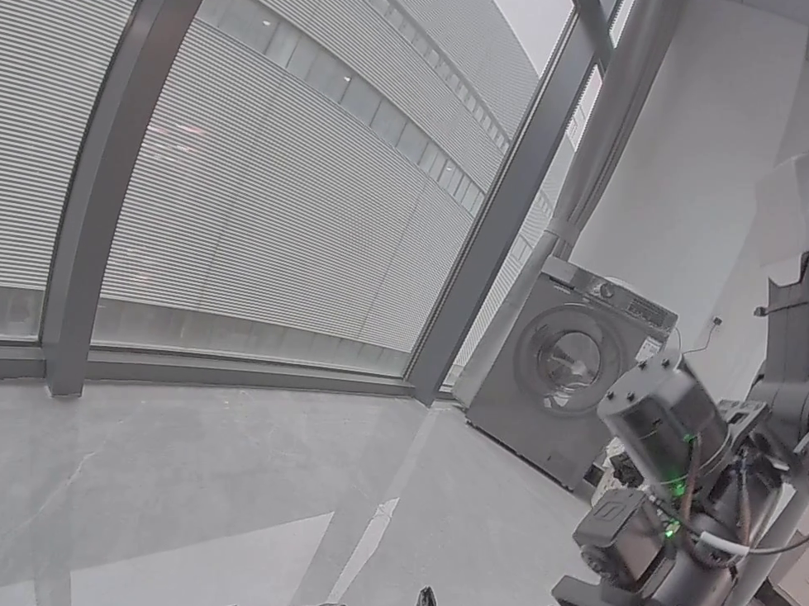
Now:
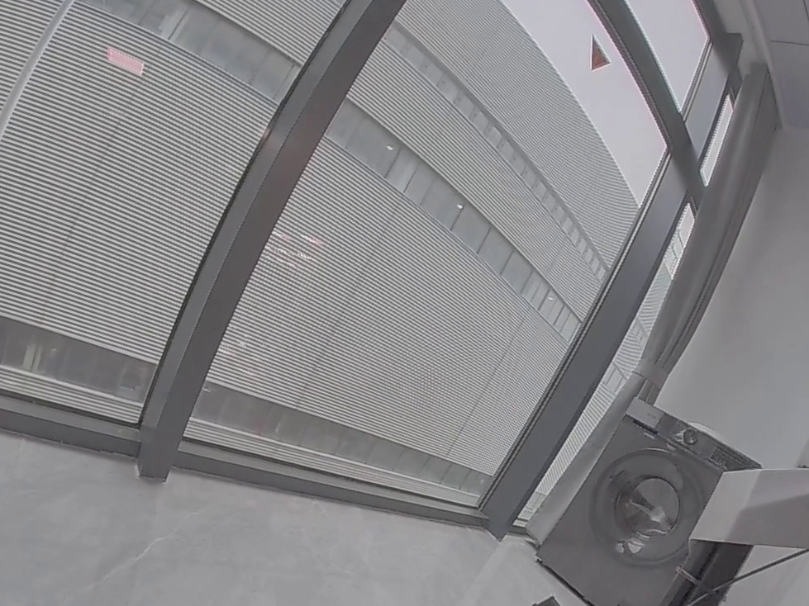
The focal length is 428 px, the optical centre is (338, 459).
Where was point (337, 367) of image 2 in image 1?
[239, 258]
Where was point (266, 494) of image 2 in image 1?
[188, 402]
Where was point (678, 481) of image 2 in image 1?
[598, 334]
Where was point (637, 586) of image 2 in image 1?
[566, 436]
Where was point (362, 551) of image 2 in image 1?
[297, 440]
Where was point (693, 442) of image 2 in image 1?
[610, 295]
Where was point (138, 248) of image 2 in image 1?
[4, 164]
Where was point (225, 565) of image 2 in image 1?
[163, 477]
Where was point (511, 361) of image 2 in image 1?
[415, 233]
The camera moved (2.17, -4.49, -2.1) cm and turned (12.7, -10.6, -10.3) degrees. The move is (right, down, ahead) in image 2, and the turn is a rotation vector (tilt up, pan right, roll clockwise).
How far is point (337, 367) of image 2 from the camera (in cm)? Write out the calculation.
Match in image 1: (239, 258)
Lens distortion: too large to triangulate
Estimated depth ≈ 116.7 cm
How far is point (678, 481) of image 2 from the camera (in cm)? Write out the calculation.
Match in image 1: (598, 334)
Lens distortion: too large to triangulate
Estimated depth ≈ 136.2 cm
